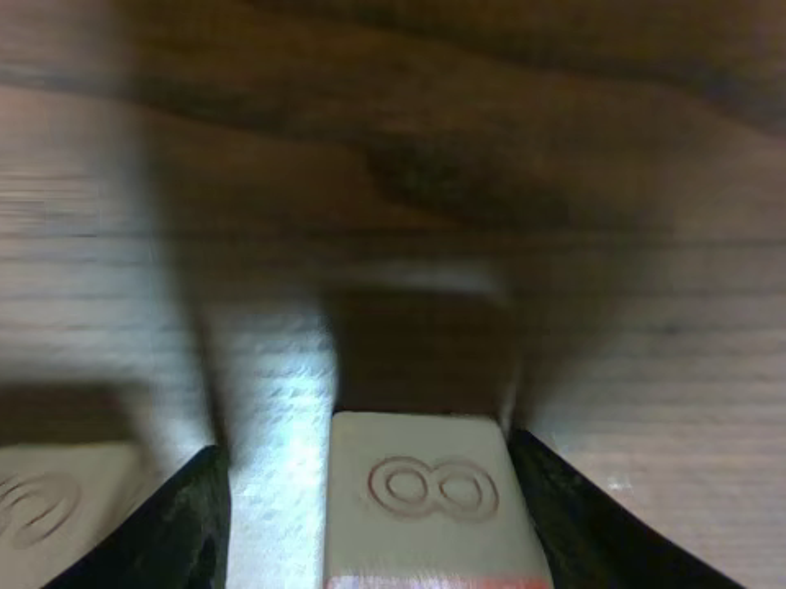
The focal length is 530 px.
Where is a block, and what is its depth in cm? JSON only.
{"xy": [429, 529], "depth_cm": 7.1}
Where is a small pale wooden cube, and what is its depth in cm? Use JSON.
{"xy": [43, 498], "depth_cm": 8.8}
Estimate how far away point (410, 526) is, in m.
0.072
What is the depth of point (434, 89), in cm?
6.8
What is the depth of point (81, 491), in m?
0.089
